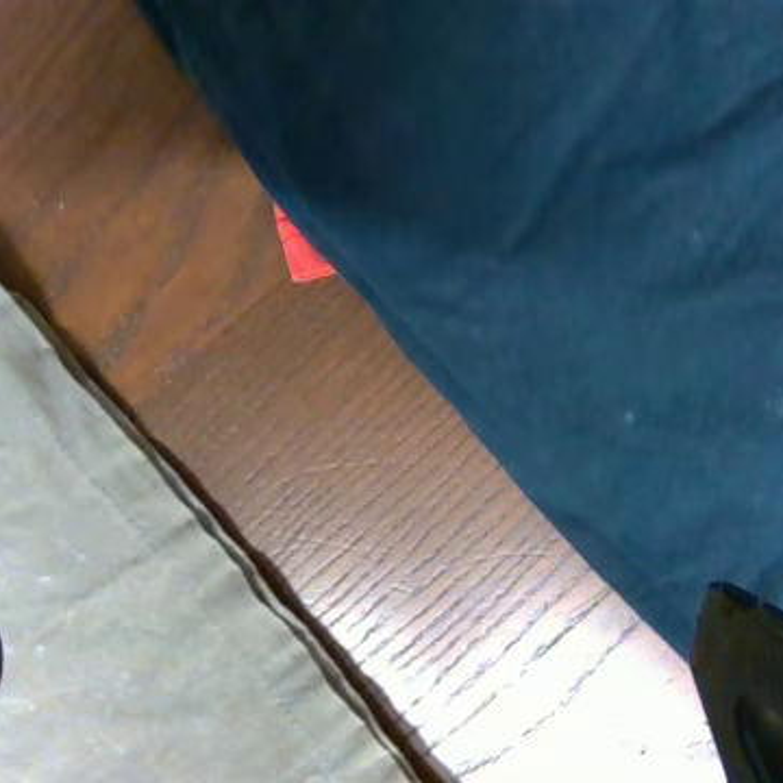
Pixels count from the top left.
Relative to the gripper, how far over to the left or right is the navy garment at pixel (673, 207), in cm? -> Just about 9.5 cm to the right.
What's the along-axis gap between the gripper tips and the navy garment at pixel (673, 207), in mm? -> About 134 mm, forward only.
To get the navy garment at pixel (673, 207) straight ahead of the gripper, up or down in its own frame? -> It's up in the gripper's frame.
